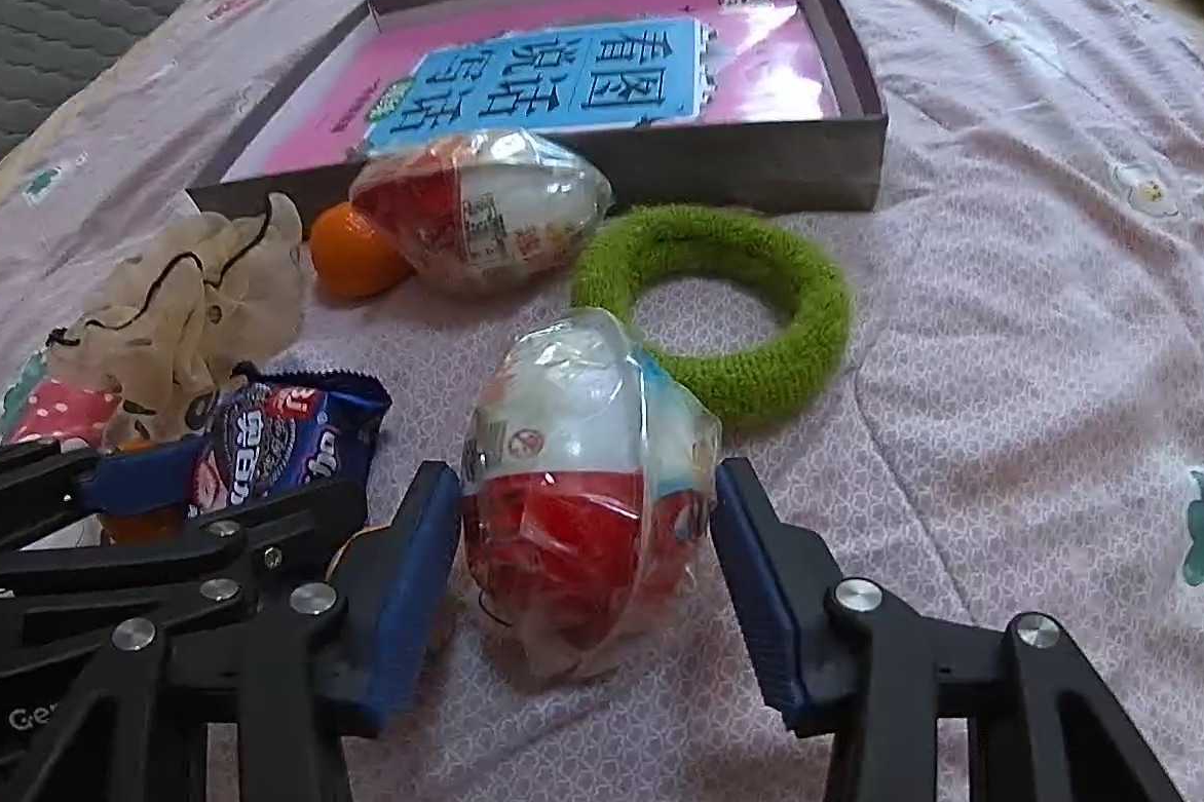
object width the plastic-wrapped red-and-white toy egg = 0.053 m.
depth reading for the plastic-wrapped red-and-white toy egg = 0.099 m.
